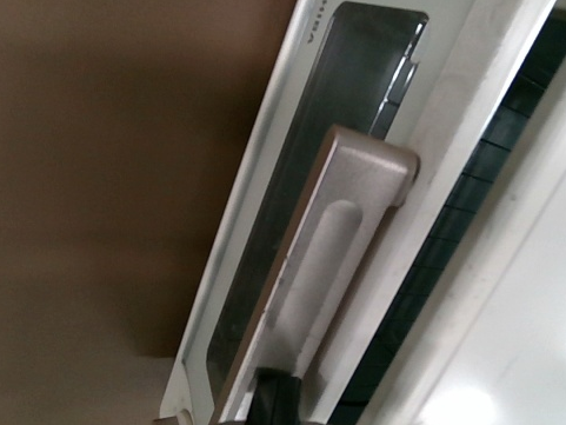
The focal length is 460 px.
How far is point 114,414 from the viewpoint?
37.9 cm

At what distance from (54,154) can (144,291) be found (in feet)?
0.381

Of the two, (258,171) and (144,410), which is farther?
(144,410)

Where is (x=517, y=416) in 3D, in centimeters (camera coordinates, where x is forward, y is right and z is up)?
(20.9, 11.5, -10.0)

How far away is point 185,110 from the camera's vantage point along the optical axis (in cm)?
28.6

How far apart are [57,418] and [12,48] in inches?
10.71

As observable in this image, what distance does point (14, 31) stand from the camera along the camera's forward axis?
0.763 feet

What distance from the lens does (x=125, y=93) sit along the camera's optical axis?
267mm

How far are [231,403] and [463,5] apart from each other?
153mm

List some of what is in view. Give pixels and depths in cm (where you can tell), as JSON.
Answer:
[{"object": "silvery bar handle", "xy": [338, 239], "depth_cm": 13.2}, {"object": "oven door", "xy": [326, 120]}]

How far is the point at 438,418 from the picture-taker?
0.558ft

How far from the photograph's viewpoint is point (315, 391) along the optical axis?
0.486ft

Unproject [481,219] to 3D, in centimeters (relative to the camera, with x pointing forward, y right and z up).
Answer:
(13.6, 6.2, -0.2)

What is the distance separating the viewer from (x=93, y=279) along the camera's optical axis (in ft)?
1.026

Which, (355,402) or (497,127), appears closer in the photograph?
(497,127)

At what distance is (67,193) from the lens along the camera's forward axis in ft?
0.916

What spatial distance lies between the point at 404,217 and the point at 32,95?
21.2cm
